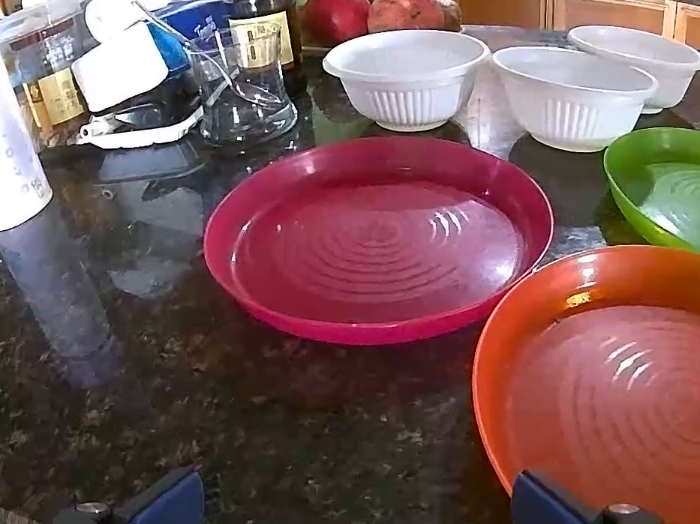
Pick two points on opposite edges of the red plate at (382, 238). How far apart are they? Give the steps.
Physical span: about 18.5 cm
Edges: (204, 240), (550, 240)
Span in the image = 550 - 204 = 346 px
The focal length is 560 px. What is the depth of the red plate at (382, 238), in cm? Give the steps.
Distance from the camera = focal length * physical span / span in the image = 560 * 18.5 / 346 = 29.9 cm
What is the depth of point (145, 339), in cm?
27.4
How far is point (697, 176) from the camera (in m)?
0.342
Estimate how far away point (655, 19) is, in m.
2.023
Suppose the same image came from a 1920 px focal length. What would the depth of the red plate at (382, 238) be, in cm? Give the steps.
Distance from the camera = focal length * physical span / span in the image = 1920 * 18.5 / 346 = 102.7 cm
